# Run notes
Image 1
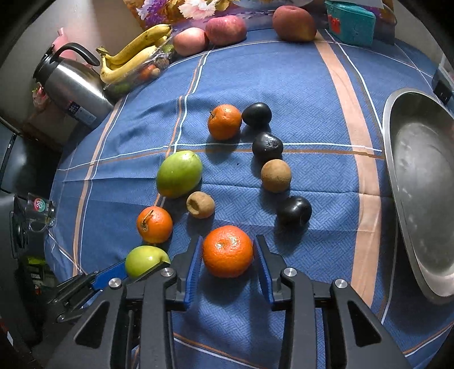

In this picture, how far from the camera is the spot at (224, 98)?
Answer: About 19.2 cm
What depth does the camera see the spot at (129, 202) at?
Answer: About 20.6 cm
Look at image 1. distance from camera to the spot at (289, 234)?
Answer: About 13.2 cm
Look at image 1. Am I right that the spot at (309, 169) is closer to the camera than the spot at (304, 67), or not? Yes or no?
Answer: Yes
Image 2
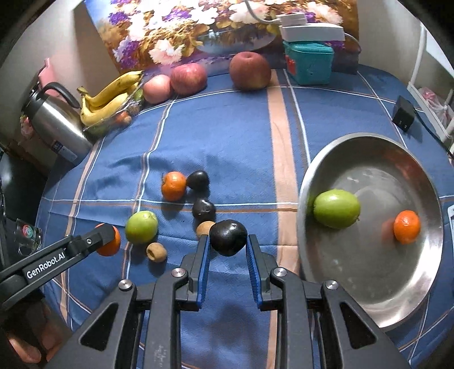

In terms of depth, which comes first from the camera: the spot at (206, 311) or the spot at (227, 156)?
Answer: The spot at (206, 311)
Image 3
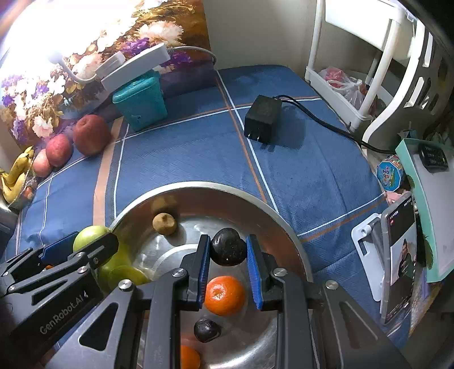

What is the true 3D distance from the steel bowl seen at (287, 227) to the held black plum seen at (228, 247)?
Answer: About 7.2 cm
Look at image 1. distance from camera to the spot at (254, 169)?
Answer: About 15.9 cm
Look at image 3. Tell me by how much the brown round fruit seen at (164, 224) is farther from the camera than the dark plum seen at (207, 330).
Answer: About 4.8 cm
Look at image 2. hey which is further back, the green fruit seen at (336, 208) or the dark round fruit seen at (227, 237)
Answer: The green fruit
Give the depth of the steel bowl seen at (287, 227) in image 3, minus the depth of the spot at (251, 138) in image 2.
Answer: -7.5 cm
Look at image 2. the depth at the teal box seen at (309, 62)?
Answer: About 21.3 cm
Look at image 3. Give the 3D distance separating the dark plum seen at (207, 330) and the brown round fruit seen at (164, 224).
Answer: About 12.0 cm
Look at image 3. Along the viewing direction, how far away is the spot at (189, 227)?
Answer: About 19.7 cm
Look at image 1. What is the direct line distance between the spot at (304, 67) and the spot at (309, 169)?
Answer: About 15.2 cm
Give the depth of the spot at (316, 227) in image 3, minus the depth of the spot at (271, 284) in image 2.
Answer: 11.0 cm
